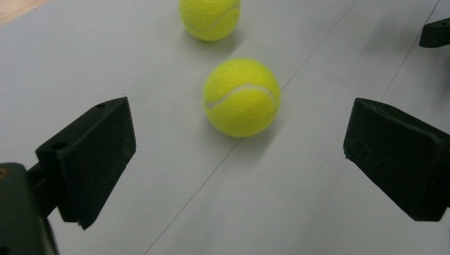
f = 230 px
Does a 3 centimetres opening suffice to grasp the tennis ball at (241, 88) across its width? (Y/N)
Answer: N
